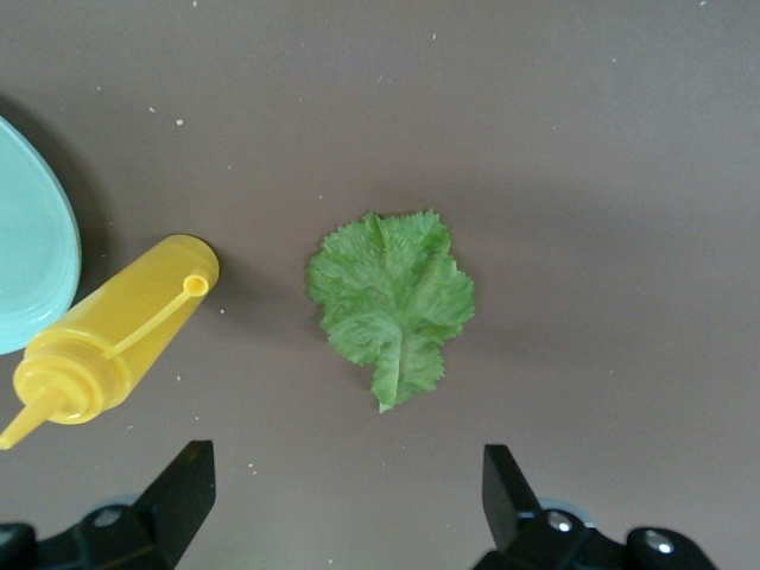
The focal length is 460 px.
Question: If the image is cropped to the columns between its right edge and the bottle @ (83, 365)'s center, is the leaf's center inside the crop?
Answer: Yes

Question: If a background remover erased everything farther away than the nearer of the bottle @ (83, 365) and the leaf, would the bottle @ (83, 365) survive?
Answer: Yes

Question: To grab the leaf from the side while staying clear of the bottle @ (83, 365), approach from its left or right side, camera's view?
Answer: Right

